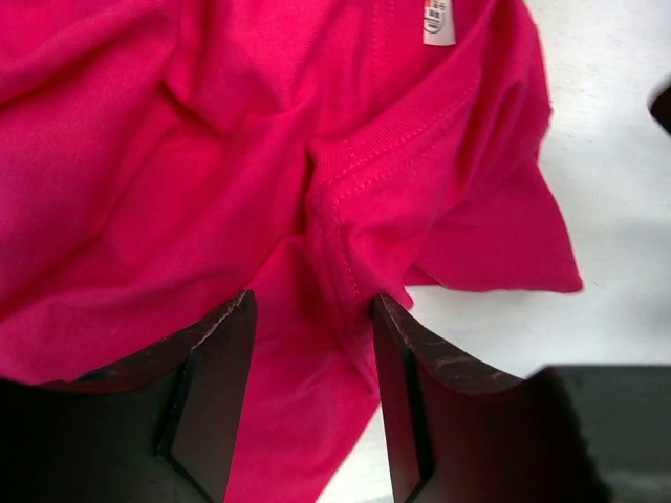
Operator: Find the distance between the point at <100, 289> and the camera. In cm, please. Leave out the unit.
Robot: 14.0
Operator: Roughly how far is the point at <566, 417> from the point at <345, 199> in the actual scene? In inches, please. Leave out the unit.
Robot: 4.5
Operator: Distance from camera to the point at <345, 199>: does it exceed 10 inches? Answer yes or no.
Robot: No.
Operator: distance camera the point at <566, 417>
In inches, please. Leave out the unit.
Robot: 1.3
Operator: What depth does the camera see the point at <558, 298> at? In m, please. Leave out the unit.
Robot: 0.238
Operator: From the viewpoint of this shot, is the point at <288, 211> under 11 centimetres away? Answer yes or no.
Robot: No.
